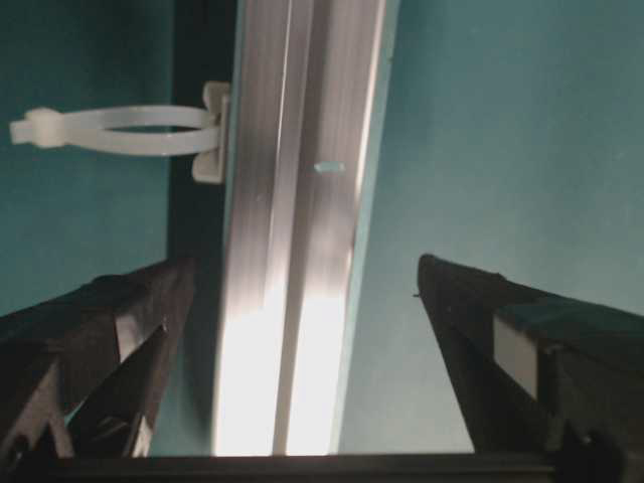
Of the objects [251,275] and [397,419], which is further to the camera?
[397,419]

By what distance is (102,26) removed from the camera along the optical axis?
0.180 meters

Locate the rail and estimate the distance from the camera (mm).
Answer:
(292, 253), 150 mm

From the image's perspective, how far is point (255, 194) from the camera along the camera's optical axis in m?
0.144

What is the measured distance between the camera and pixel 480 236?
0.204 meters

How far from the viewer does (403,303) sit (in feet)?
0.692

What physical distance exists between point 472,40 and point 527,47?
0.016 metres

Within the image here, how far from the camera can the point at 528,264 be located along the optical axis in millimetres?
207

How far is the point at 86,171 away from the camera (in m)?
0.194

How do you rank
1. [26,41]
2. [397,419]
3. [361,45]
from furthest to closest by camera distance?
[397,419], [26,41], [361,45]

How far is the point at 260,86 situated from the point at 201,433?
0.138 metres

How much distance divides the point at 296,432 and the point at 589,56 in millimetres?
135

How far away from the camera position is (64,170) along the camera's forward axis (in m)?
0.194

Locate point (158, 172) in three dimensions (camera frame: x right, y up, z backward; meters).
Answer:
(-0.046, 0.020, -0.195)

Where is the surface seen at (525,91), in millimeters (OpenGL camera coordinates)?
(64, 43, -189)

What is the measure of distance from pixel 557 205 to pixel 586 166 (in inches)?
0.57

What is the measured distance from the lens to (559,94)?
18.9 cm

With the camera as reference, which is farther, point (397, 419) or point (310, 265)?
point (397, 419)
